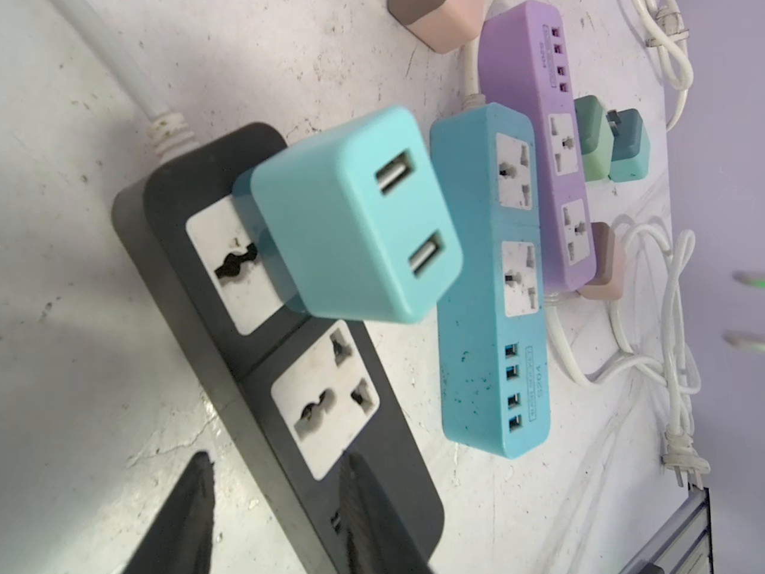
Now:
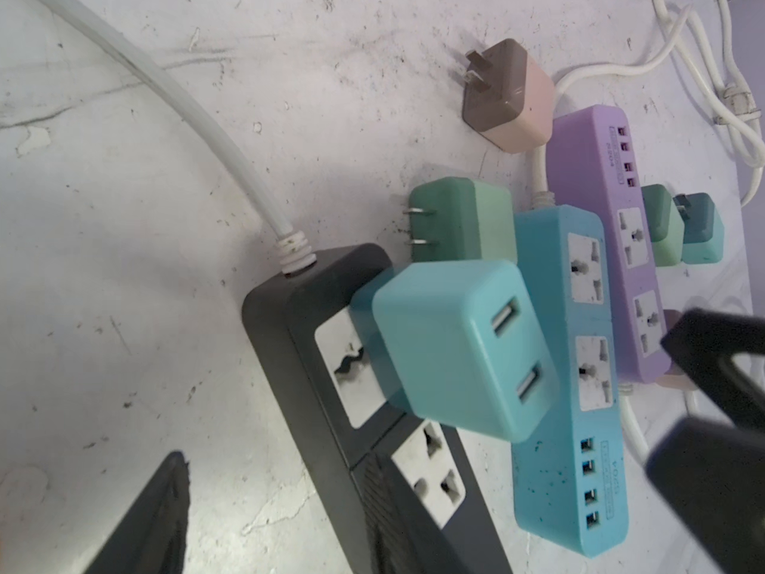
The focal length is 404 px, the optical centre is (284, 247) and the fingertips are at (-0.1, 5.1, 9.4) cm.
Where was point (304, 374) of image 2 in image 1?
[174, 272]
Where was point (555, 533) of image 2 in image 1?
[480, 439]
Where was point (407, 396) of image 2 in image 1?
[299, 291]
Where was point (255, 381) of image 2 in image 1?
[134, 296]
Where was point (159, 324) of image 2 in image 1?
out of view
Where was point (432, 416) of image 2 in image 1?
[327, 310]
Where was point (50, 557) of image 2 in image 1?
out of view
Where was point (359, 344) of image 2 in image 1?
[247, 240]
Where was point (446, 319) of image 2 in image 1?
[321, 176]
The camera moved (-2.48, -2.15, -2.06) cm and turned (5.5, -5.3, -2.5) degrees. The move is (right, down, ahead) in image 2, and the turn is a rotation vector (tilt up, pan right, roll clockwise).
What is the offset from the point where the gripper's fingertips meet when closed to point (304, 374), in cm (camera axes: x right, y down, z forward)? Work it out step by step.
Match in image 1: (174, 272)
Lens distortion: small
Corrected for the turn = (174, 272) rotated by (-5.5, 5.3, 2.5) degrees = (211, 306)
Shift in x = 211 − 304 = -93 px
Pixels from centre = 211 − 284 = -73 px
Depth = (focal length × move right − pixels from centre × move ahead) / shift = (404 × (-2.48) − (-73) × (-2.06)) / (-93) = (-1001.92 − 150.38) / (-93) = -1152.3 / (-93) = 12.4 cm
Right of the camera ≈ 0.6 cm
Down from the camera ≈ 3.7 cm
From the fingertips = (right, down, depth) − fingertips = (0.6, 3.7, 12.4) − (-0.1, 5.1, 9.4) = (0.7, -1.4, 3.0) cm
Would the fingertips close on that exact spot? no
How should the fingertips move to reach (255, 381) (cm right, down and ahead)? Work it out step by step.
Match in image 1: (134, 296)
Lens distortion: small
Corrected for the turn = (134, 296) rotated by (-5.5, 5.3, 2.5) degrees = (171, 328)
Shift in x = 171 − 255 = -84 px
Pixels from centre = 171 − 284 = -113 px
Depth = (focal length × move right − pixels from centre × move ahead) / shift = (404 × (-2.48) − (-113) × (-2.06)) / (-84) = (-1001.92 − 232.78) / (-84) = -1234.7 / (-84) = 14.7 cm
Right of the camera ≈ -1.0 cm
Down from the camera ≈ 4.6 cm
From the fingertips = (right, down, depth) − fingertips = (-1.0, 4.6, 14.7) − (-0.1, 5.1, 9.4) = (-0.9, -0.5, 5.3) cm
Would the fingertips close on that exact spot? no
